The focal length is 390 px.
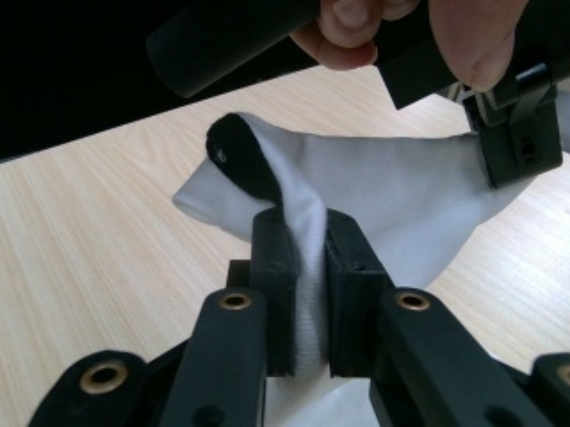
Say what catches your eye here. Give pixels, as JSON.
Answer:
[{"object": "cloth", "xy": [385, 187]}]

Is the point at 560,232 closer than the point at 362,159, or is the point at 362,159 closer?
the point at 362,159

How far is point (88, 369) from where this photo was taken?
0.183ft

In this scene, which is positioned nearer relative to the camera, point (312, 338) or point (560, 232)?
point (312, 338)

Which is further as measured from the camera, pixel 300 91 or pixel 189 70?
pixel 300 91

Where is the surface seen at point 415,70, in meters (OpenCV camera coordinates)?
(0.045, -0.049, 0.135)

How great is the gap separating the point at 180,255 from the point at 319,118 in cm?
23.9

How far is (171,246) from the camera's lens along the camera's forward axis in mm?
288

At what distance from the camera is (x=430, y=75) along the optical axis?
0.136m

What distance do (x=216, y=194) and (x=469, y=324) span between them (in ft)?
0.684

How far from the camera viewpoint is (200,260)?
0.281 metres

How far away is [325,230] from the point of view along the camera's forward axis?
0.096m

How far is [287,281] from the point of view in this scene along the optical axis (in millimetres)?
75

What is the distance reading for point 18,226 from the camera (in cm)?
29.1

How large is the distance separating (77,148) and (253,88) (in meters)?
0.221

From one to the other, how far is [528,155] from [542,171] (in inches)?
0.41

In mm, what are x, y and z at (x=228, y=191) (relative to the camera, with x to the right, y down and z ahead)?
(-19, -7, 129)

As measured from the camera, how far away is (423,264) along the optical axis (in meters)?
0.148
